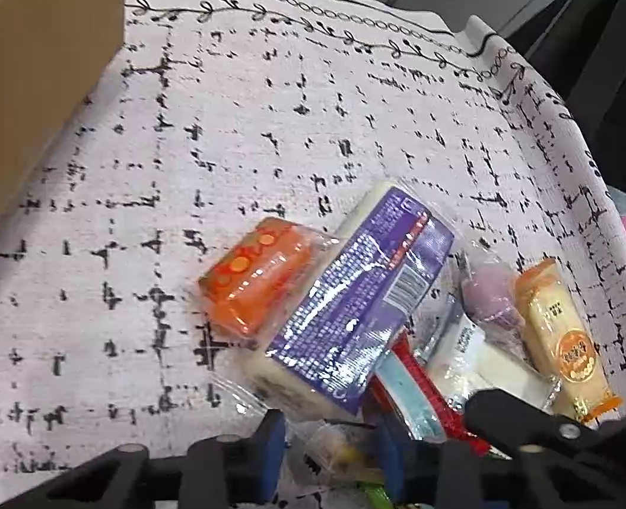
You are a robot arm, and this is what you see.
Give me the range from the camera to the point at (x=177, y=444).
Approx. 14.6 cm

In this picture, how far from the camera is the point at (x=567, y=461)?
Approx. 7.6 cm

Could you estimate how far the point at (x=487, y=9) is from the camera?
Approx. 93.7 cm

